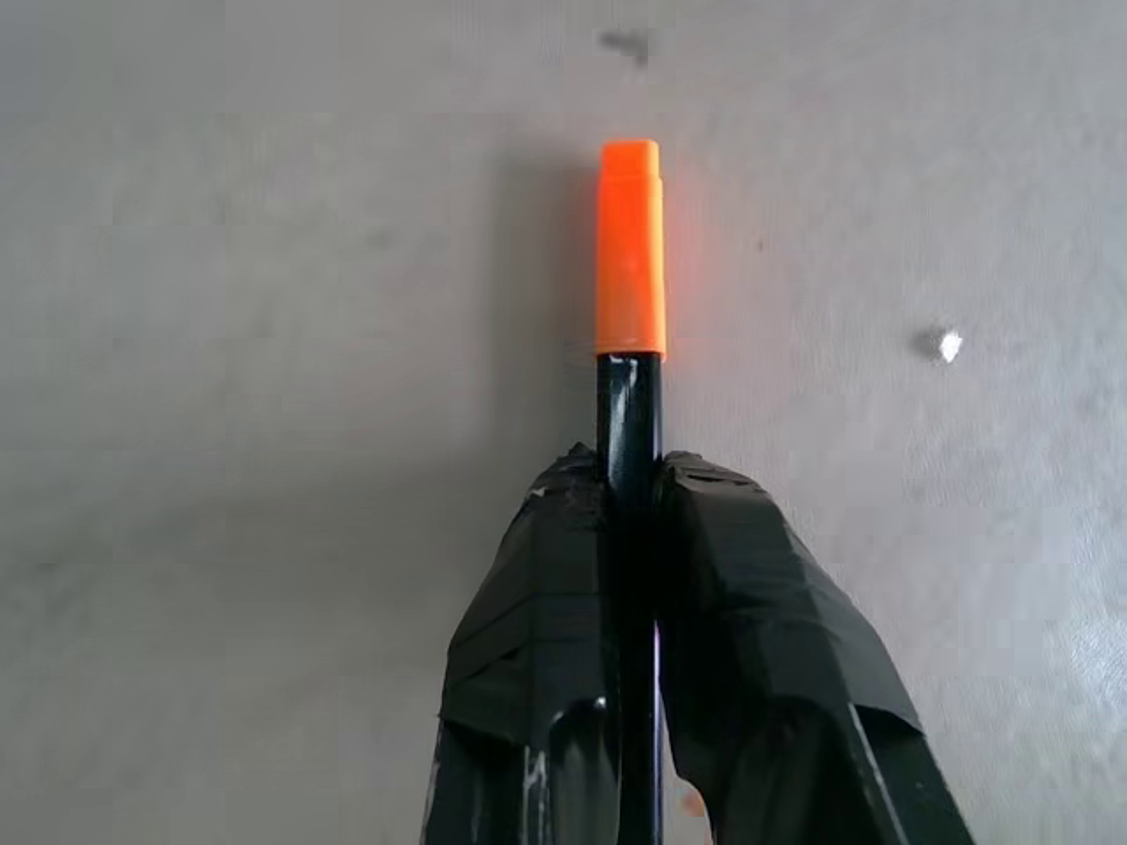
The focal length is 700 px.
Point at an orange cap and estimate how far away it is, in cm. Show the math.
Pixel: (629, 300)
Endpoints: (631, 141), (631, 351)
Size in pixels = 351 − 141 = 210 px
True size ≈ 3.2 cm
Depth = focal length × true size ÷ size in pixels = 700 × 3.2 ÷ 210 = 10.7 cm
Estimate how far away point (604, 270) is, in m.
0.103
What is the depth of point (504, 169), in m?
0.112
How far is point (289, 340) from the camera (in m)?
0.103
